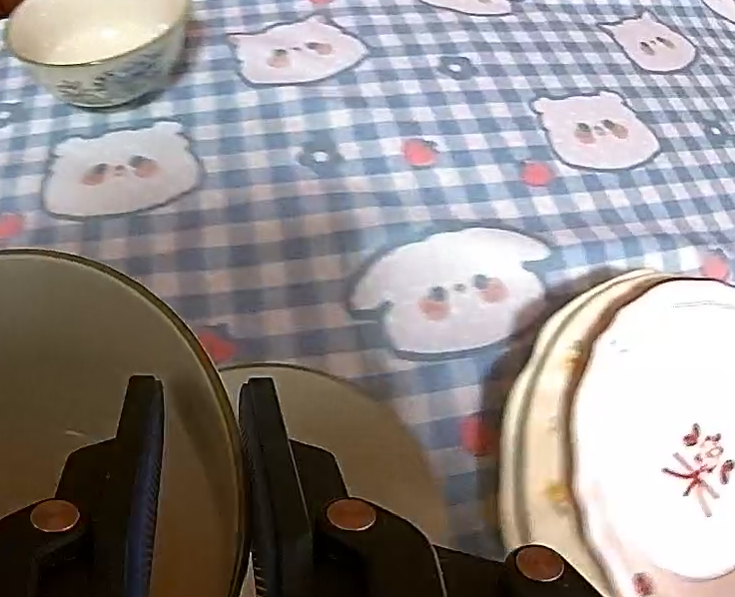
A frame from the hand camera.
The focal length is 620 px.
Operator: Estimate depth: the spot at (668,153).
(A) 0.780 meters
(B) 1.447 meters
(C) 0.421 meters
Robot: C
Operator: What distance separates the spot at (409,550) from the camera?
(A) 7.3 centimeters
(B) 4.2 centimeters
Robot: A
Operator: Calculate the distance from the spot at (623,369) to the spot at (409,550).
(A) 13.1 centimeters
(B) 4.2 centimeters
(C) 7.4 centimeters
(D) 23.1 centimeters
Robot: D
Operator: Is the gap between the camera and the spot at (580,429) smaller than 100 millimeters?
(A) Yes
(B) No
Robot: B
